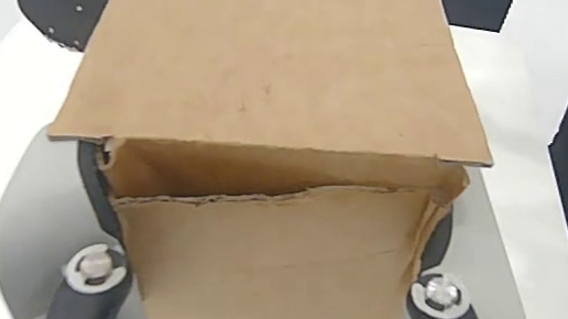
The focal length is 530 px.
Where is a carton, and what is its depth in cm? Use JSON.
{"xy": [266, 59], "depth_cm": 11.3}
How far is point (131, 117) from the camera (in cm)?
10.0
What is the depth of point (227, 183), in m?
0.105
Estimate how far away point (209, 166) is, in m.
0.101
